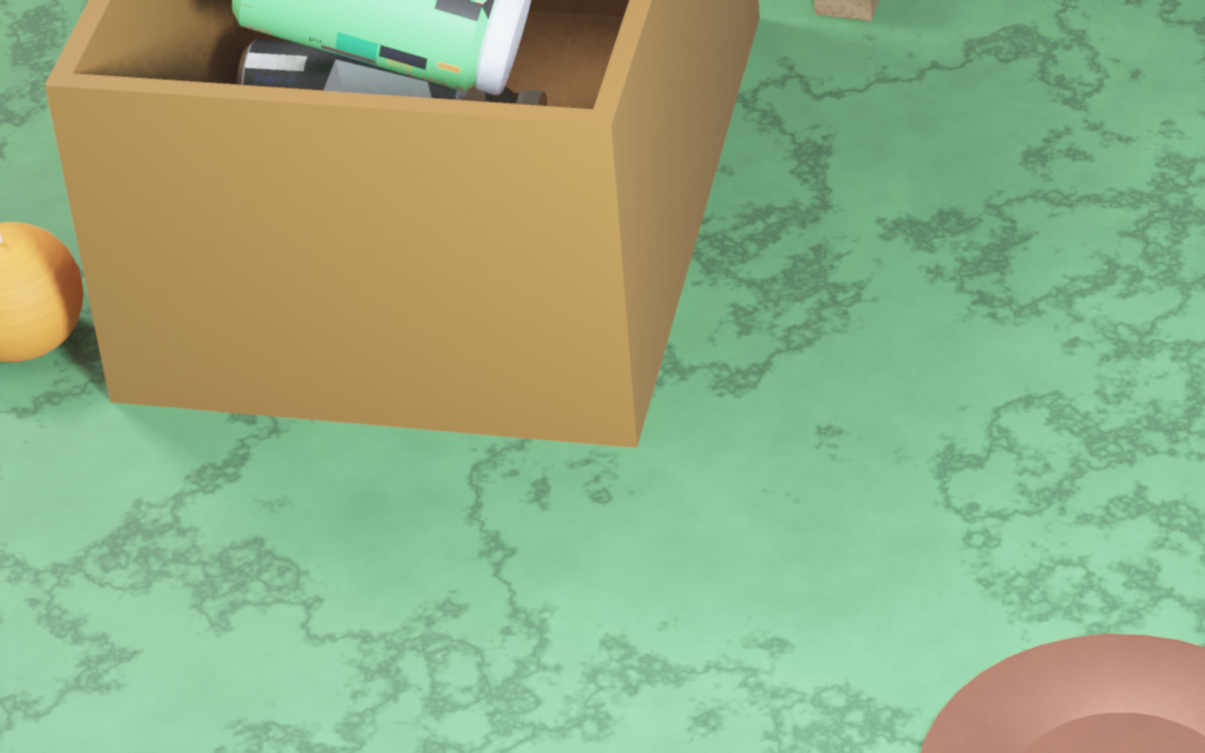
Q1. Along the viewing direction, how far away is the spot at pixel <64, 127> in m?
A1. Around 1.90 meters.

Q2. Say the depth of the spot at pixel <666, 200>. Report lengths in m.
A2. Approximately 2.00 meters.

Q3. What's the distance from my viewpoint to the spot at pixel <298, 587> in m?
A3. Roughly 1.91 meters.

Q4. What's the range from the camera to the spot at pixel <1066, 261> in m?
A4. I'd say 2.07 meters.

